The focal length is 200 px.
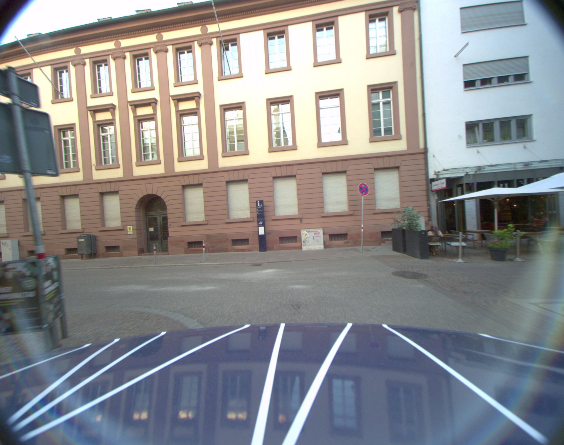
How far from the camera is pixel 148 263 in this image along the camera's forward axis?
10.3m

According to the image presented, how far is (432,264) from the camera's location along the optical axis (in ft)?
21.9

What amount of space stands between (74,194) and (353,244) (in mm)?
16999

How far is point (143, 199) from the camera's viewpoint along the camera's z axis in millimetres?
12034

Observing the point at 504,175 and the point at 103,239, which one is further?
the point at 103,239

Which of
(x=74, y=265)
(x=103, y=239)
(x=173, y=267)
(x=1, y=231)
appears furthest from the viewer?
(x=1, y=231)

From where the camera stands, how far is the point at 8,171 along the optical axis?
246 centimetres

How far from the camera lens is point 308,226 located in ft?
35.3

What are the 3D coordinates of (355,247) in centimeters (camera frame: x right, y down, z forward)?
(383, 119, 1047)

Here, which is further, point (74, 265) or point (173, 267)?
point (74, 265)

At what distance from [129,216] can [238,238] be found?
272 inches

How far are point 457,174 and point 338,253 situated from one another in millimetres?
7167

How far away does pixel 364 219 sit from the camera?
10.4 m

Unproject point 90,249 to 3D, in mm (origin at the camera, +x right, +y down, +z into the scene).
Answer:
(-11523, 1489, 11824)

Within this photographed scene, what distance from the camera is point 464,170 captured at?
32.1 ft

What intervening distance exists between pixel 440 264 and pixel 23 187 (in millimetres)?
9717

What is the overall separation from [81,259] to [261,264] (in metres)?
11.7

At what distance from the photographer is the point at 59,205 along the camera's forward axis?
12421mm

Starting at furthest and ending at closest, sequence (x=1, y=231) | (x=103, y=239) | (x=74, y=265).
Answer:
(x=1, y=231) → (x=103, y=239) → (x=74, y=265)

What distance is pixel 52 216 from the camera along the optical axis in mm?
12473

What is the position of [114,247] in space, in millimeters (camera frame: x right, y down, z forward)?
(-10217, 1362, 12001)

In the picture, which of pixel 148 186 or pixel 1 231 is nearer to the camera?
pixel 148 186

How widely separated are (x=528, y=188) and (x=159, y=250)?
1846 cm
